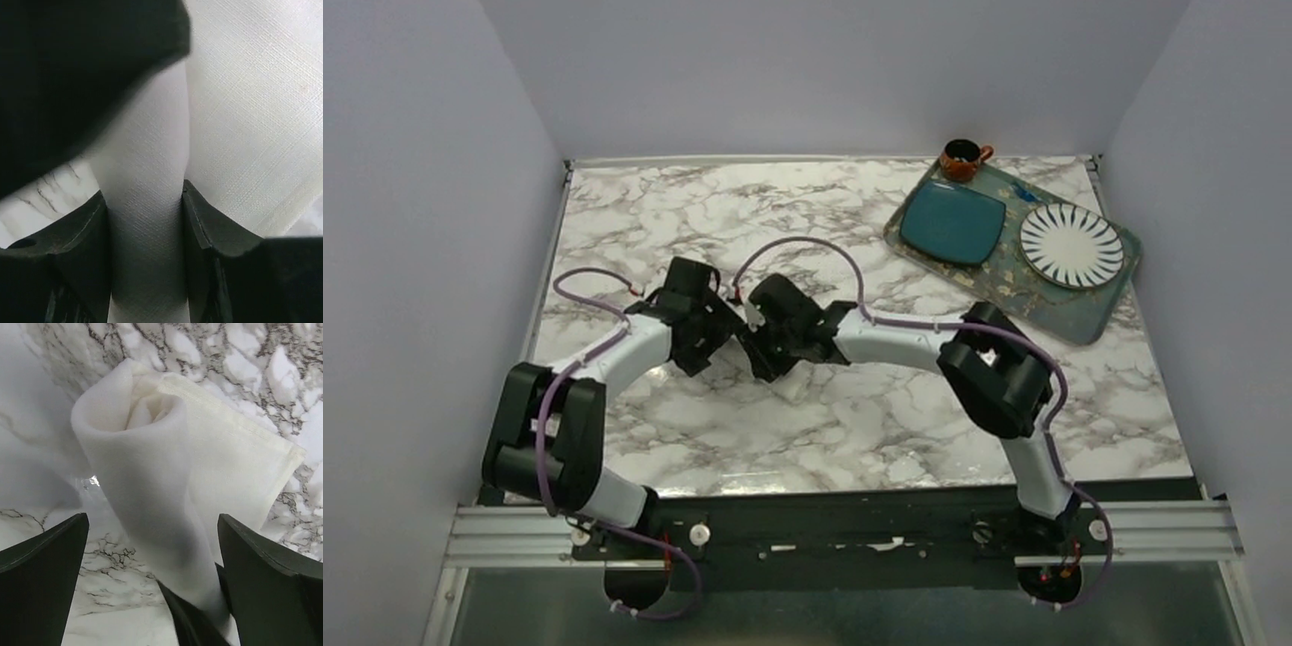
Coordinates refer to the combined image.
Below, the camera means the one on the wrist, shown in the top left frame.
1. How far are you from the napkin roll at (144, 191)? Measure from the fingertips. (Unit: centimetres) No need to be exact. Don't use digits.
Three centimetres.
